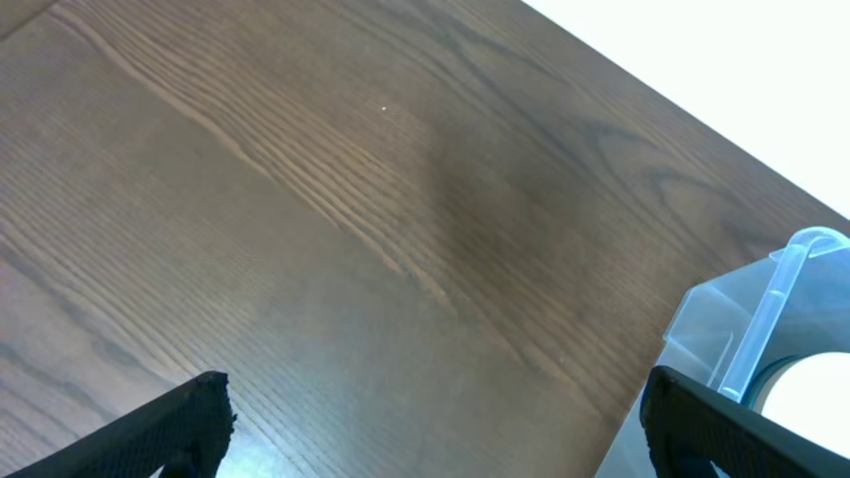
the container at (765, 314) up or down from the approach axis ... down
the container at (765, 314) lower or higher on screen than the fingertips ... higher
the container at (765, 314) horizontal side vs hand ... right
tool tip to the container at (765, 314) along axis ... 16.7 cm
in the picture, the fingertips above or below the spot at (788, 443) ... above
